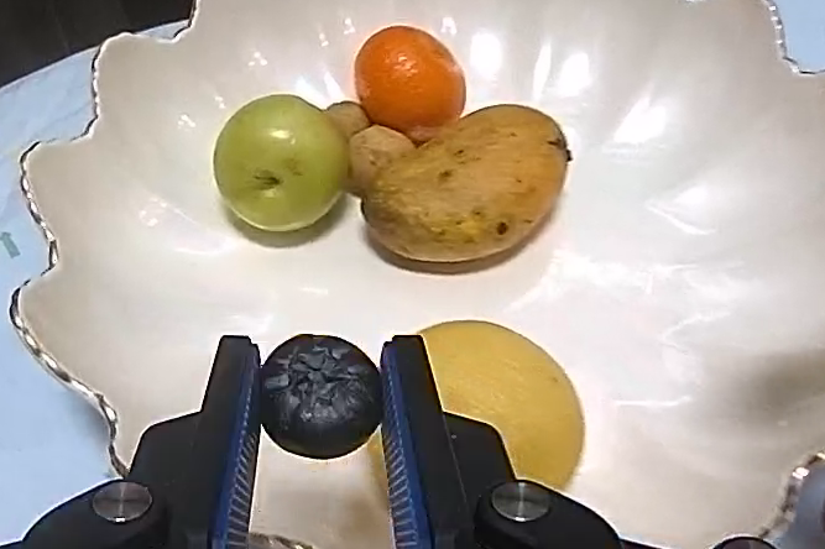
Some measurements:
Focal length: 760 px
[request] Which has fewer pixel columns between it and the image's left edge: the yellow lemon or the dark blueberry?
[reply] The dark blueberry.
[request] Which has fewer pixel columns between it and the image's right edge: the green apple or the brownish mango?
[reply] The brownish mango.
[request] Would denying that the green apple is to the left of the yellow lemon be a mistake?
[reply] Yes.
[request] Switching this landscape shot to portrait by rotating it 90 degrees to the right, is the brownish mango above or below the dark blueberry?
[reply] Below.
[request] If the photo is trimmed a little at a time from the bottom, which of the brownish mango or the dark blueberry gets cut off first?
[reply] The dark blueberry.
